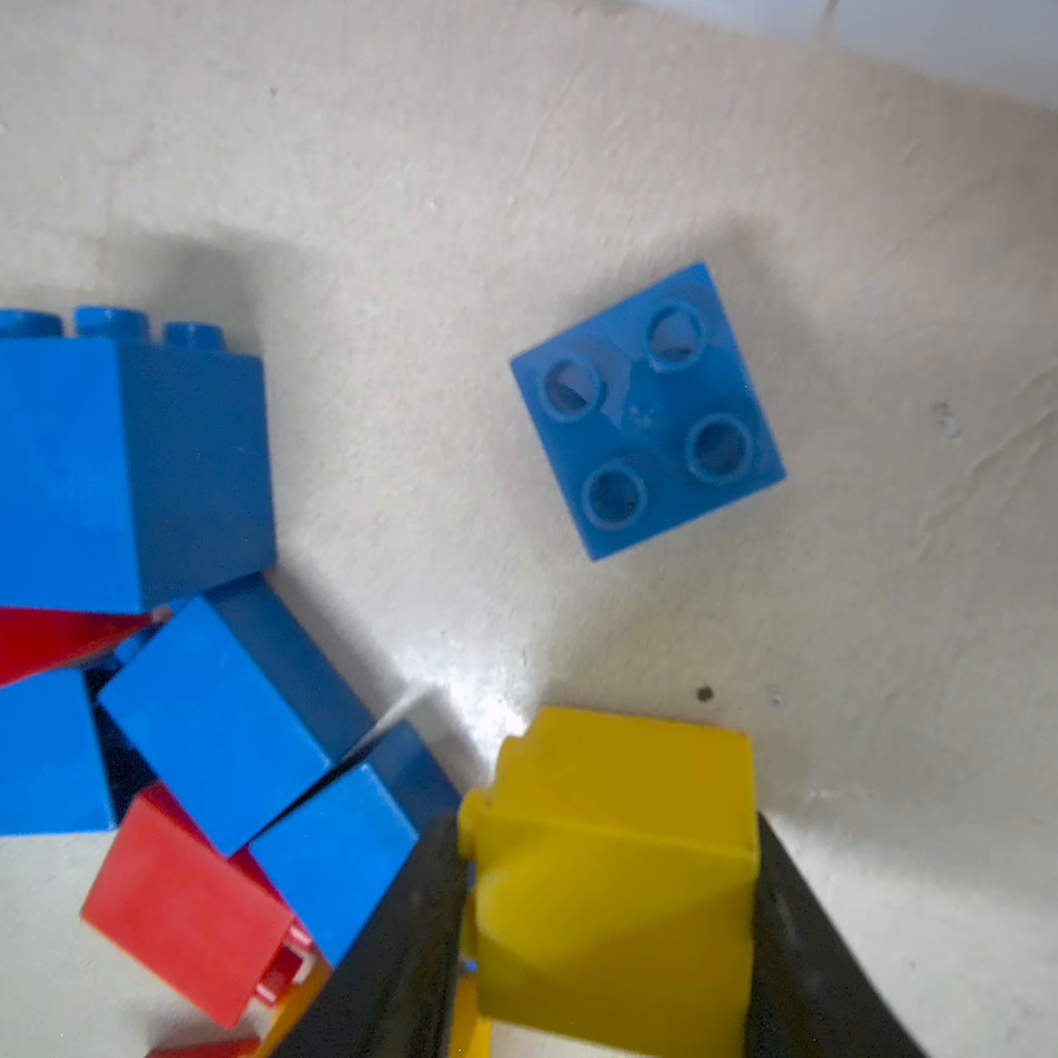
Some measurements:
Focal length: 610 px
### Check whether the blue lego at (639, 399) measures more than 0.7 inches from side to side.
Yes

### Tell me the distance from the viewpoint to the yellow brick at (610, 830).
3.3 inches

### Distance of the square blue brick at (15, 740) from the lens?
4.9 inches

